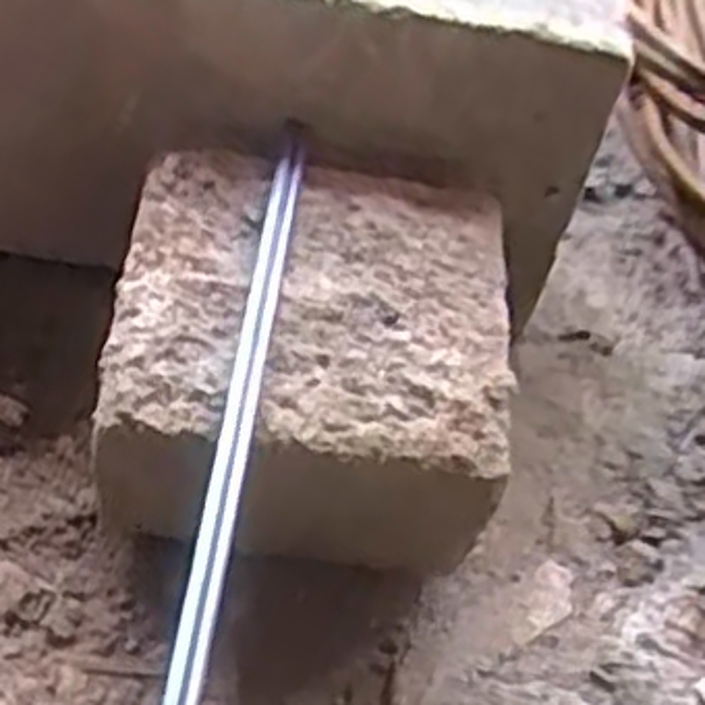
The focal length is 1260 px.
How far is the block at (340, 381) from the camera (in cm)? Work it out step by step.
Edges: (97, 389), (515, 386)
True span ≈ 22.7 cm
Span in the image = sqrt((515 - 97)^2 + (389 - 386)^2) = 418 px
Depth = focal length * true span / span in the image = 1260 * 22.7 / 418 = 68.4 cm
